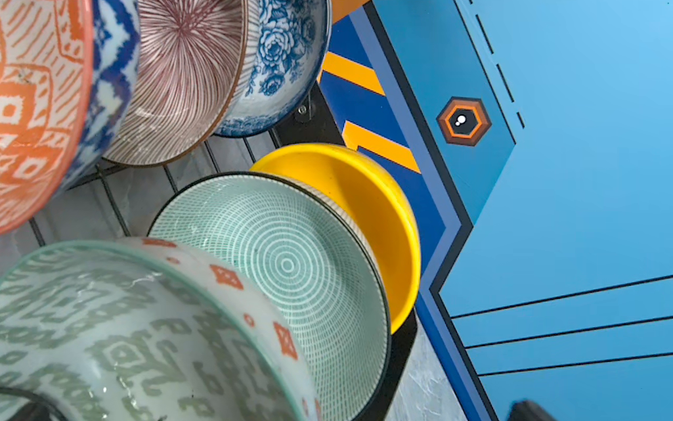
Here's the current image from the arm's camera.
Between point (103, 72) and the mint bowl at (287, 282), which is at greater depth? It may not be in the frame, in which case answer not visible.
mint bowl at (287, 282)
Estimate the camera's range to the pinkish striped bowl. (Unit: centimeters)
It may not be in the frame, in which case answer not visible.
21.8
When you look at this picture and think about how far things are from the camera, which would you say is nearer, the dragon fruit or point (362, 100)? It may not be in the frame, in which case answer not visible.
not visible
